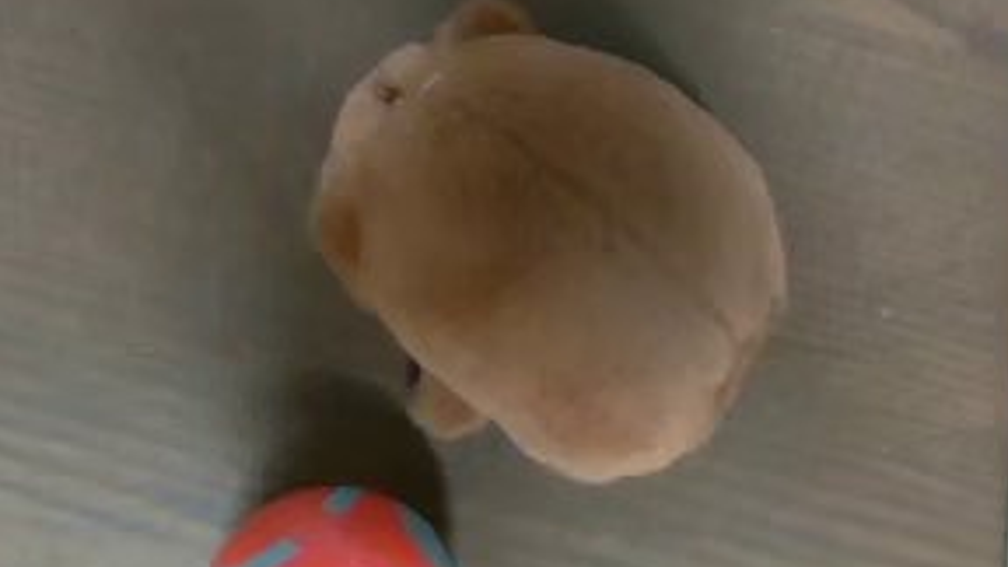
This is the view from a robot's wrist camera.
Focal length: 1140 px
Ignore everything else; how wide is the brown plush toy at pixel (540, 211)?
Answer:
0.102 metres
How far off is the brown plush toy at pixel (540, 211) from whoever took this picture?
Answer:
0.225 metres, roughly.
